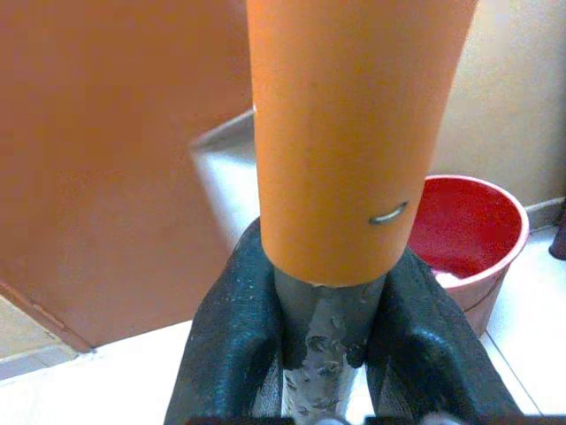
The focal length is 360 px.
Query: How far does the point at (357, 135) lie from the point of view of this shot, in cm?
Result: It's roughly 5.2 cm from the lens.
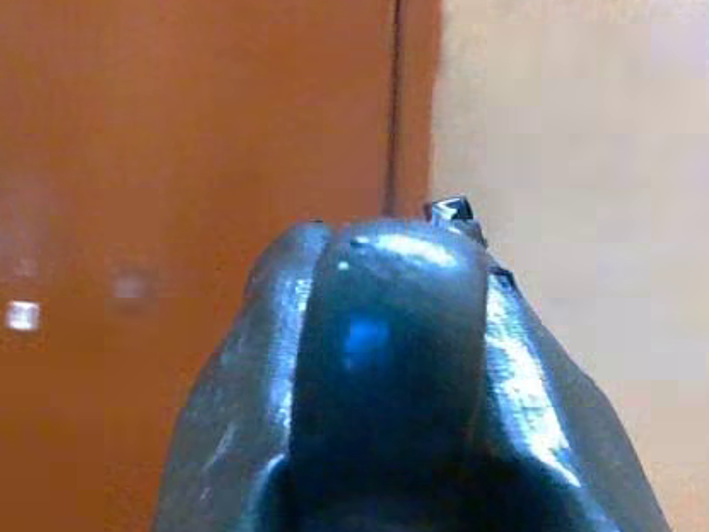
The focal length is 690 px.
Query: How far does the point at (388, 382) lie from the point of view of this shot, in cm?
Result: It's roughly 5.8 cm from the lens.
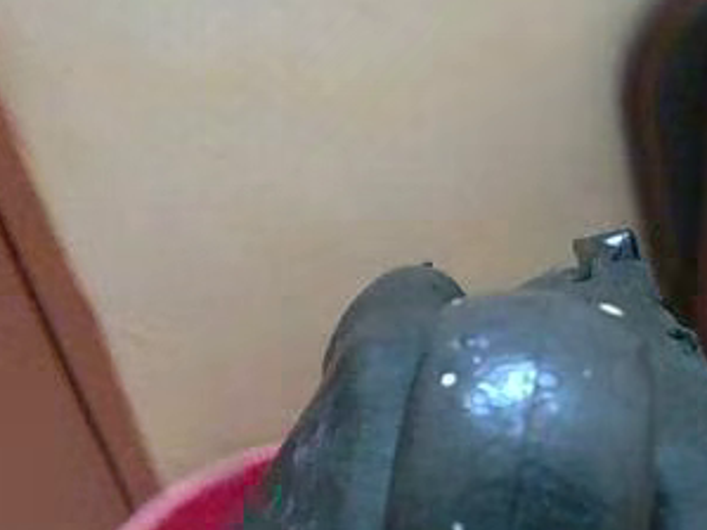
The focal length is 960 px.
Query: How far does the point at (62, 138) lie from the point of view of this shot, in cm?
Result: It's roughly 66.8 cm from the lens.
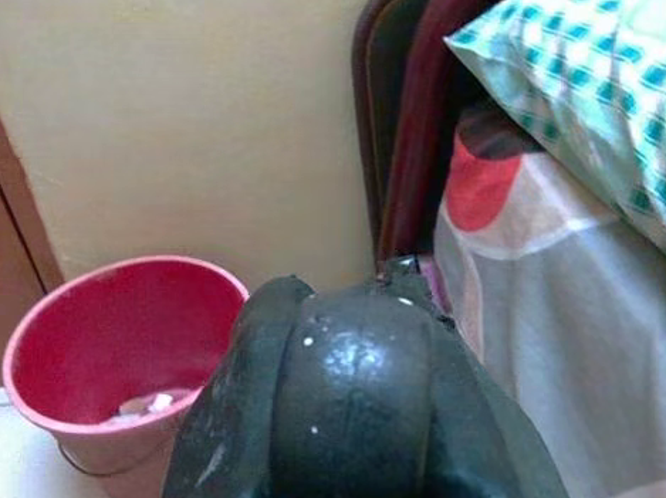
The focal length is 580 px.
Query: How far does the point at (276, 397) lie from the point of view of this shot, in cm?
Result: It's roughly 6.0 cm from the lens.
